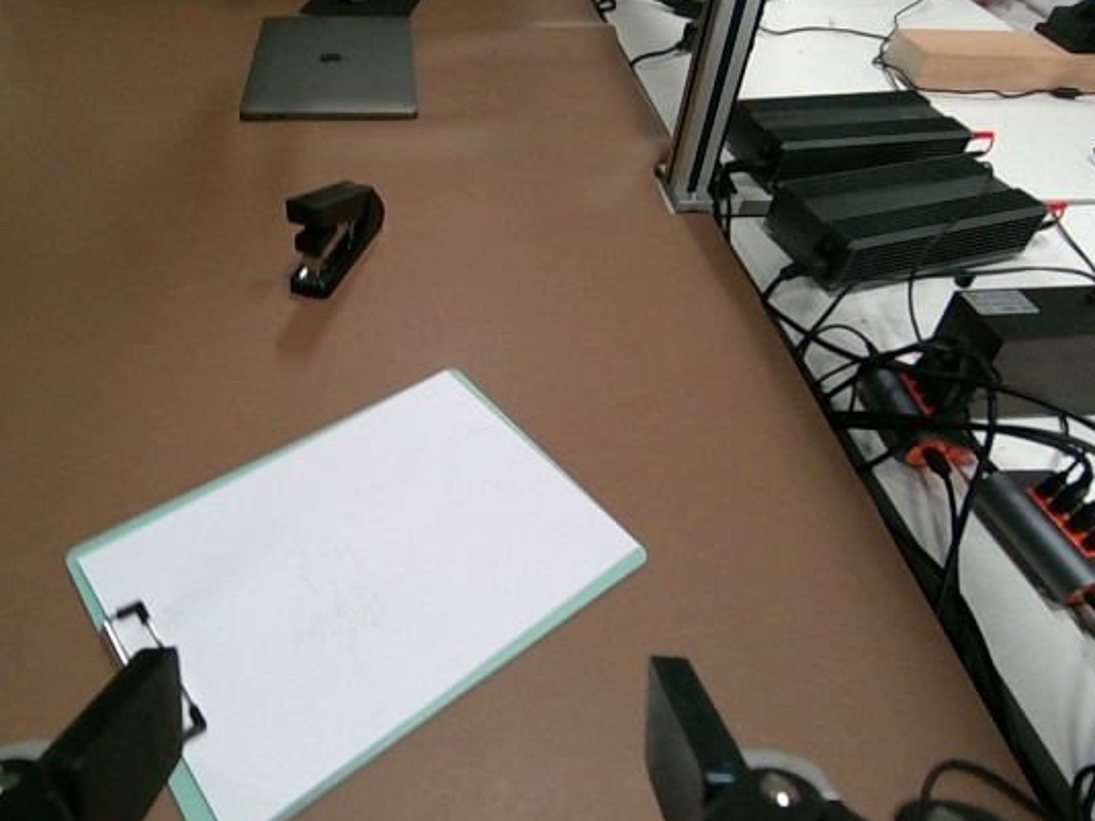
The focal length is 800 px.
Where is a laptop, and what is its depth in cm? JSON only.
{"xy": [320, 64], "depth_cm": 103.9}
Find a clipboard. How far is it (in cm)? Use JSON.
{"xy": [402, 549], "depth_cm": 51.8}
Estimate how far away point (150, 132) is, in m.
0.906
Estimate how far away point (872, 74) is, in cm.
115.4
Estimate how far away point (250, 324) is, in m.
0.675
